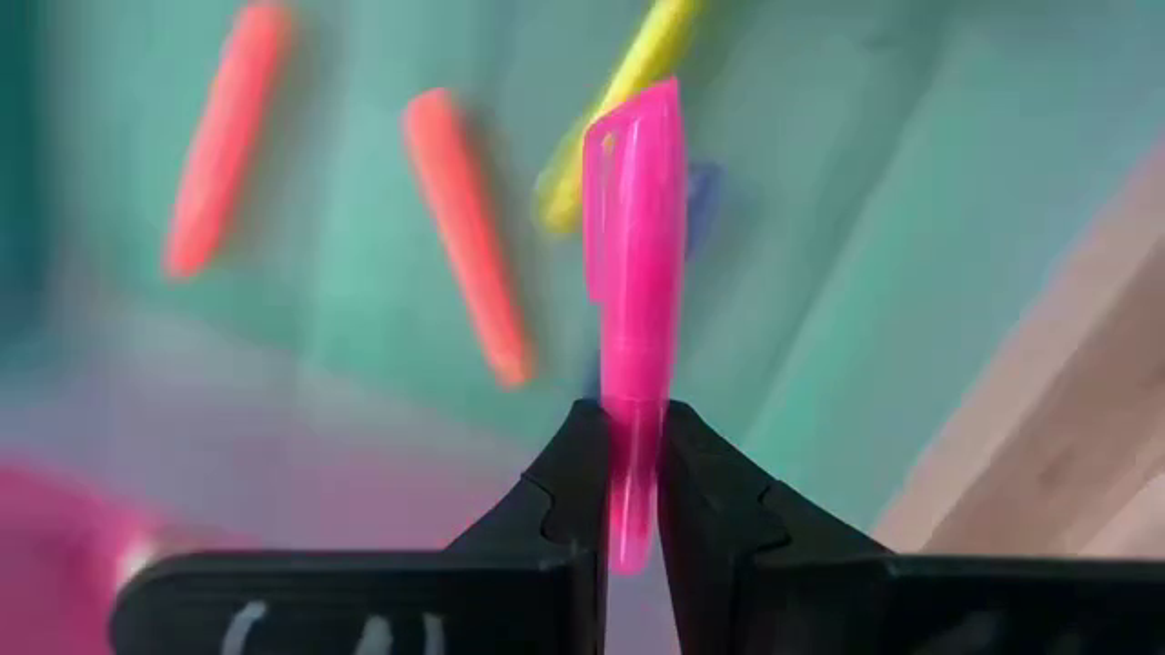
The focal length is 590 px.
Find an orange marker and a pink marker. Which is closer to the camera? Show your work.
Orange marker: pixel (443, 162), depth ≈ 16.1 cm
Pink marker: pixel (632, 146), depth ≈ 8.3 cm
Comparison: 8.3 < 16.1
Closer to the camera: pink marker
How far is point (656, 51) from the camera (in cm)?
14.7
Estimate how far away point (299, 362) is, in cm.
19.9
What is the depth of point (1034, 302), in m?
0.158
